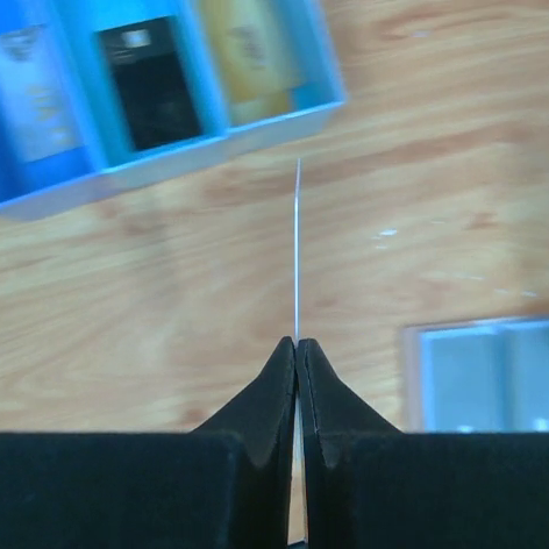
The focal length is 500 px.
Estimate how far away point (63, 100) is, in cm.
34.4
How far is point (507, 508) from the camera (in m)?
0.031
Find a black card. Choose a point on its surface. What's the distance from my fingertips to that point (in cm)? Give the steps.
Where the fingertips would meet: pixel (300, 347), depth ~ 14.9 cm
Black card: pixel (138, 45), depth ~ 34.9 cm
Forward = object depth - fingertip depth = 34.9 - 14.9 = 20.0 cm
Right of the fingertips ~ -11.4 cm
Down from the fingertips ~ -18.5 cm
Total distance = sqrt(forward**2 + right**2 + down**2) = sqrt(20.0**2 + (-11.4)**2 + (-18.5)**2) = 29.5 cm
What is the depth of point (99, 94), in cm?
34.5
